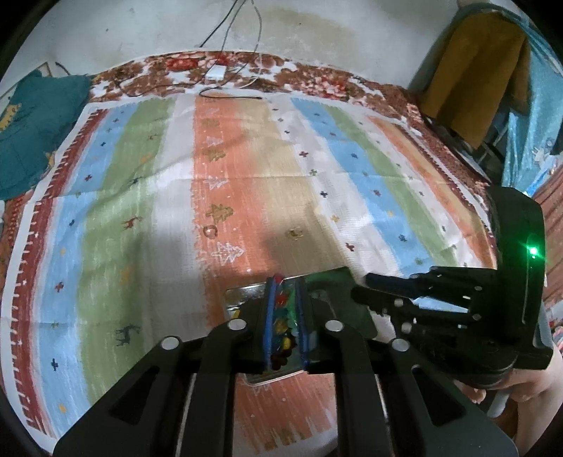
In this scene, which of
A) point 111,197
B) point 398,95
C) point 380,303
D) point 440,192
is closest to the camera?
point 380,303

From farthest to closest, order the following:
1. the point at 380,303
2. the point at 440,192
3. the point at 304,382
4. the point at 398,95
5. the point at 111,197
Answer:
the point at 398,95
the point at 440,192
the point at 111,197
the point at 304,382
the point at 380,303

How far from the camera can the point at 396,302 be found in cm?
13.7

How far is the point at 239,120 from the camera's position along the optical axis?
479 millimetres

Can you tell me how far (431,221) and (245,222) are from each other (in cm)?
44.4

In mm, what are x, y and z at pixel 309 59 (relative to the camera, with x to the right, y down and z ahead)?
(119, -844, 802)

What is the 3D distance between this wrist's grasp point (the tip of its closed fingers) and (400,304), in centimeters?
8.5

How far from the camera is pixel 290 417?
0.551ft

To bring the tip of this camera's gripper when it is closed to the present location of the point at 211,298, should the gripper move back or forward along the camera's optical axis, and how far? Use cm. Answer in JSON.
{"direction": "forward", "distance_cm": 10.6}

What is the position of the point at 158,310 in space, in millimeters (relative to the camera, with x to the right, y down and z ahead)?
(-145, 89, 204)

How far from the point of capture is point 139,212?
0.27 meters

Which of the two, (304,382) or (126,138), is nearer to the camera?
(304,382)

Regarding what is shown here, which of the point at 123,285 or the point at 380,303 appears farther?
the point at 123,285

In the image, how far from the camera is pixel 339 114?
667mm

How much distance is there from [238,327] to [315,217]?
0.957 feet

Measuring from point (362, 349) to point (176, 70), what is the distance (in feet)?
3.09

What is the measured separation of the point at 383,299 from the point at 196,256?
0.22 metres

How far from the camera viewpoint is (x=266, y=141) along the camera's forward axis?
441mm

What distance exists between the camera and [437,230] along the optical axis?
436 mm

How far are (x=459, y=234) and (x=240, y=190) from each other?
0.57 metres

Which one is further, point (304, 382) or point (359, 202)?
point (359, 202)

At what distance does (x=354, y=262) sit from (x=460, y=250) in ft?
1.17

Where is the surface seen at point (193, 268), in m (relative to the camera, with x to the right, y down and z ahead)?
(-0.116, 0.045, 0.251)

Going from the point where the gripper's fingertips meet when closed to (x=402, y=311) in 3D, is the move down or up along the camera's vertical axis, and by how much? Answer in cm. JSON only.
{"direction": "down", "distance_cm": 2.0}

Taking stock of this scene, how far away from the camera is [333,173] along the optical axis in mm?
431

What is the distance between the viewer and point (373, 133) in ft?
2.14

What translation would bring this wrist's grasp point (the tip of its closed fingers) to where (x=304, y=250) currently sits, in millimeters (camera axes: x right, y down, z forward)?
(29, -8, 182)
